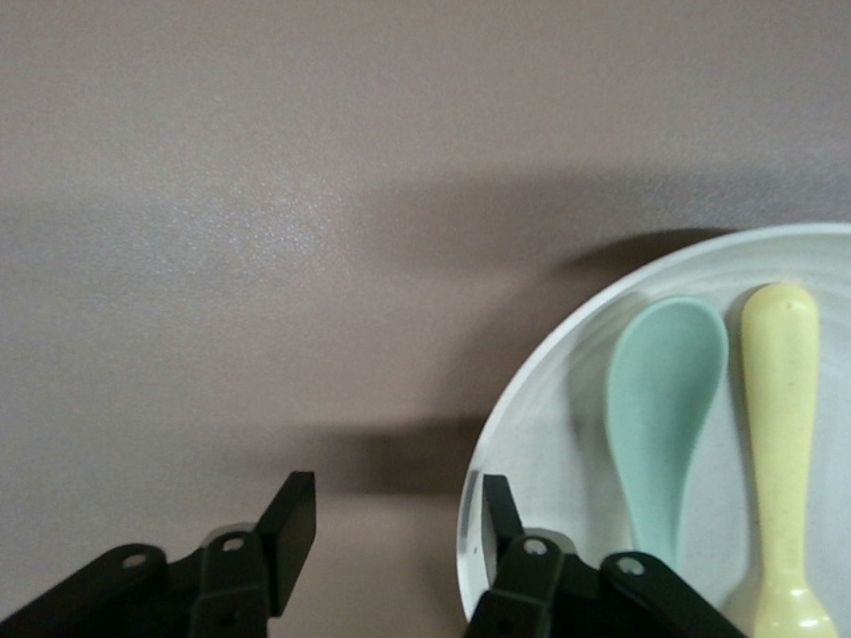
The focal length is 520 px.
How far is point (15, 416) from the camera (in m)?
0.186
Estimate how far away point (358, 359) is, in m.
0.179
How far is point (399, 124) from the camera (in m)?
0.165
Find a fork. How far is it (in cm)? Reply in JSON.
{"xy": [782, 400], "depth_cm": 16.7}
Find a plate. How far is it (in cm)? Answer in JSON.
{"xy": [559, 414], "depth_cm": 17.5}
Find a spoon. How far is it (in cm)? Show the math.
Pixel: (665, 384)
Edge pixels: (630, 520), (684, 297)
Apparent span = √((684 - 630)² + (520 - 297)²) = 229 px
Physical span ≈ 7.6 cm
Distance from the camera = focal length × physical span / apparent span = 520 × 7.6 / 229 = 17.3 cm
